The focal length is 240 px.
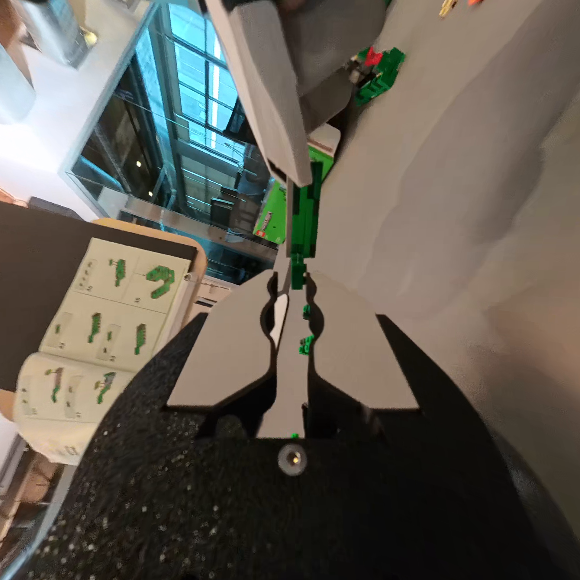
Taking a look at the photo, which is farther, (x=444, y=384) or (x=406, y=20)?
(x=406, y=20)

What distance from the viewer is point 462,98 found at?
167 mm

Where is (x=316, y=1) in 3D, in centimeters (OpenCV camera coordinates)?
(0.9, -9.8, 8.3)

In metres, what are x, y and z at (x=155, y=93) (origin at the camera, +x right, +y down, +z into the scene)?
(-2.252, -3.284, 4.073)

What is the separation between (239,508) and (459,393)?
61 millimetres

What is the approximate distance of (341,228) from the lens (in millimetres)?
294

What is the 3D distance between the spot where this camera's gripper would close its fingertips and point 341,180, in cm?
25.9

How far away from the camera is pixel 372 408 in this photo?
0.206 ft

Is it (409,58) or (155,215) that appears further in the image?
(155,215)

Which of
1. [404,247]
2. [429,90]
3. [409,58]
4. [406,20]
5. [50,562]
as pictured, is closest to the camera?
[50,562]

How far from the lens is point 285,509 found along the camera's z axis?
43 mm

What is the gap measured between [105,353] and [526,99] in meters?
0.512

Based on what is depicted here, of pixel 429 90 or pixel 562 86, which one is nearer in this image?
pixel 562 86

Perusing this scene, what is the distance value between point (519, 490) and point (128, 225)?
1.769ft

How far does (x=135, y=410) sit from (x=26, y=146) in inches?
131.38

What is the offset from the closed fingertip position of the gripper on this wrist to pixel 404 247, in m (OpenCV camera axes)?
(0.082, -0.022, 0.032)

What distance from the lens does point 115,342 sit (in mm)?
378

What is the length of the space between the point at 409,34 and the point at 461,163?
0.821 feet

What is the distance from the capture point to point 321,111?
13.4 centimetres

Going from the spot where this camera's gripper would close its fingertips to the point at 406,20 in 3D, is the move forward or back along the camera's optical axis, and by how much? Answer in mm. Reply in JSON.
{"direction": "forward", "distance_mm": 155}

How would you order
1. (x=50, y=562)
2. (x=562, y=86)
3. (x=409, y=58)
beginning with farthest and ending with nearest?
(x=409, y=58)
(x=562, y=86)
(x=50, y=562)

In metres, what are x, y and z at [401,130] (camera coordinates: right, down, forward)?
(0.106, -0.151, 0.231)

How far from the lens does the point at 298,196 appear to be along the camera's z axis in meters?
0.119

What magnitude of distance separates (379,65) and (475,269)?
0.280m

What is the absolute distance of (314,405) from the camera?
0.077 meters

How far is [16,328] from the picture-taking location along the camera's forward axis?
380mm

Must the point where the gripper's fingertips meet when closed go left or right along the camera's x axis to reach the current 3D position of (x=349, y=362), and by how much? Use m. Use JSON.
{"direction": "right", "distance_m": 0.018}
